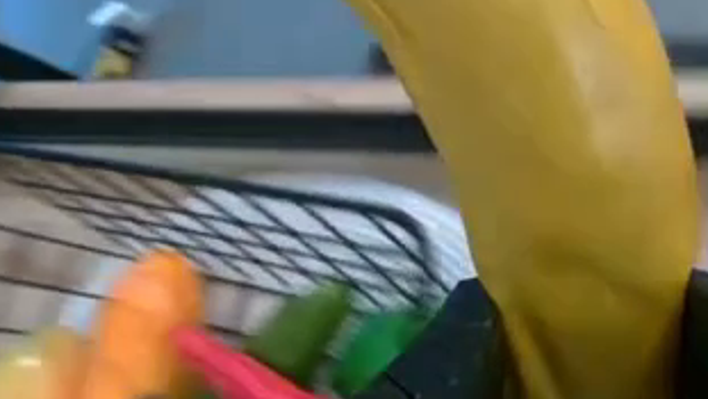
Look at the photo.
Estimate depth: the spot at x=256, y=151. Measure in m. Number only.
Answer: 0.465
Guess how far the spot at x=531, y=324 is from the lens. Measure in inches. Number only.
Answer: 3.7
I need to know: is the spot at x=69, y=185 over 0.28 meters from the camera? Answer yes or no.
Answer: Yes.
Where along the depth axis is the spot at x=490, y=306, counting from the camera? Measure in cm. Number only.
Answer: 9.3
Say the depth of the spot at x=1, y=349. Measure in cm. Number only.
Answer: 52.4
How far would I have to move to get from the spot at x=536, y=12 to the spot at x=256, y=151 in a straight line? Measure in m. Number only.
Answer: 0.392
